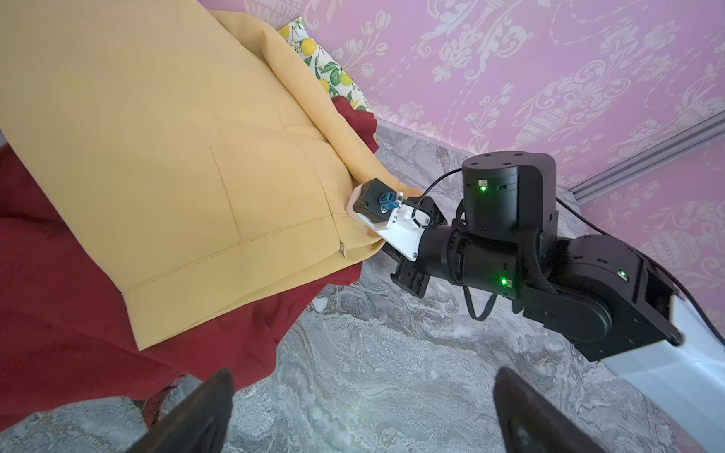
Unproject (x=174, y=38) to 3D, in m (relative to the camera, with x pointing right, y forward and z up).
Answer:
(-0.178, 0.263, 0.166)

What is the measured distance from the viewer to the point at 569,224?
694mm

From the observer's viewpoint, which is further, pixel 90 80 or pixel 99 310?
pixel 90 80

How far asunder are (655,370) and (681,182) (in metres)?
0.703

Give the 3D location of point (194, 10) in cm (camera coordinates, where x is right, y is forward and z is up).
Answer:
(-18.9, 31.3, 22.8)

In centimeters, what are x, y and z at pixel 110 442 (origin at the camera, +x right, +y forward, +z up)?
(-19.8, 22.2, -16.0)

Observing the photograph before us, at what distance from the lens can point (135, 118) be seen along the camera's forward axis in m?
0.209

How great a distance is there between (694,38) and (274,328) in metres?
0.734

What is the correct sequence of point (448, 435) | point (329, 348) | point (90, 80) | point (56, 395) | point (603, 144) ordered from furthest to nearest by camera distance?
point (603, 144) > point (448, 435) > point (329, 348) > point (90, 80) > point (56, 395)

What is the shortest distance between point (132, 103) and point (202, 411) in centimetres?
23.2

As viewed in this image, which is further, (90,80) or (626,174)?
(626,174)

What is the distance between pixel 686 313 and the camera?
19.9 cm

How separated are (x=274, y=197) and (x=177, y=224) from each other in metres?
0.073

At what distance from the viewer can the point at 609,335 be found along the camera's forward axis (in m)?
0.204

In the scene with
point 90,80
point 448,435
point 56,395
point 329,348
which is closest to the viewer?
point 56,395

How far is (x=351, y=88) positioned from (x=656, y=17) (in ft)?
1.512

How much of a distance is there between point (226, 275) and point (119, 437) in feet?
0.506

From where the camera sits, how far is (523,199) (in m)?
0.225

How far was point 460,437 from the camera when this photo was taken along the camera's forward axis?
0.349 metres

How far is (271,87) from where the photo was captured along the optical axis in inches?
13.36

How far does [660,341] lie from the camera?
186 mm

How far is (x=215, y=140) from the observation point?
0.781ft

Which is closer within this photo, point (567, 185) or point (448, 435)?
point (448, 435)
